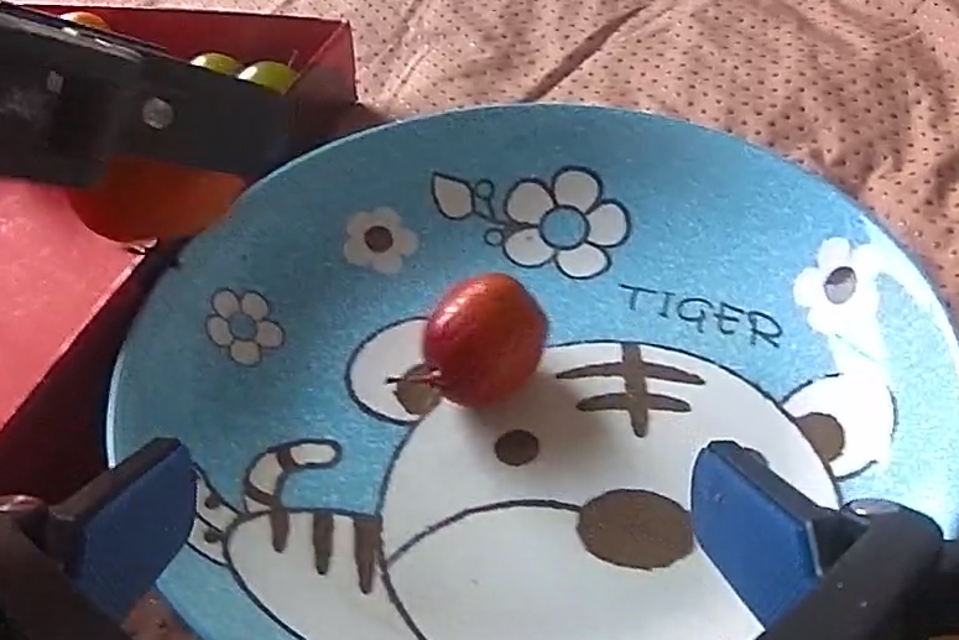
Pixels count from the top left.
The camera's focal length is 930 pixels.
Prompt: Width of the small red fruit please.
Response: About 3.1cm

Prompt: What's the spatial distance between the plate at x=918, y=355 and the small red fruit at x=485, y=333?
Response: About 10.7cm

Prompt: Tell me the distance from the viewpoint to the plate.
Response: About 20.4cm

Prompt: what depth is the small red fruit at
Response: About 22.0cm

